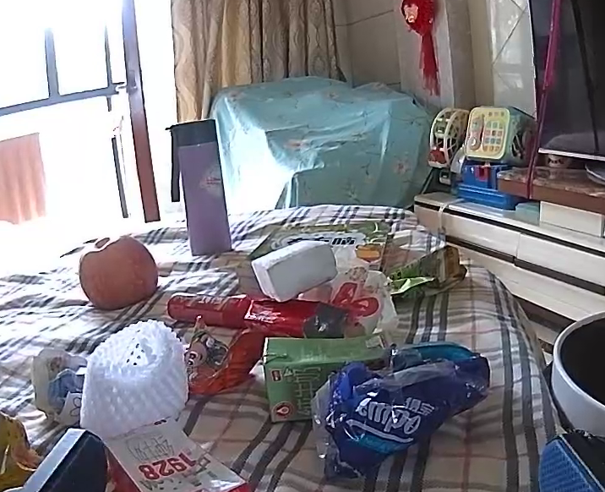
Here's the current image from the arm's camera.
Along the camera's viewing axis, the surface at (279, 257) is 37.2 cm out.
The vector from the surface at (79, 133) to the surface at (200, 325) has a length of 388.7 cm.
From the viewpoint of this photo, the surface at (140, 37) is 257.0 cm away.
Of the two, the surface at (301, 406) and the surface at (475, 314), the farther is the surface at (475, 314).
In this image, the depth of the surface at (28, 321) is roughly 54.1 cm.
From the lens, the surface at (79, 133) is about 374.2 cm away.
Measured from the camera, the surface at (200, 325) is 36.2 cm away.
